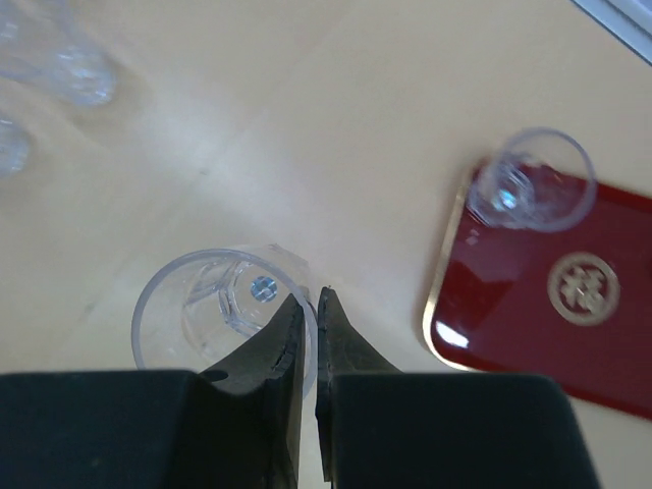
### How far into the scene is the spot at pixel (378, 180), counting from the camera? (in centimetres)
31.9 centimeters.

### What distance is the spot at pixel (4, 111) from the camera at? (in centimetres)
32.1 centimeters.

### Depth estimate for the dark-red tray at (550, 306), please. (in centimetres)
31.2 centimeters.

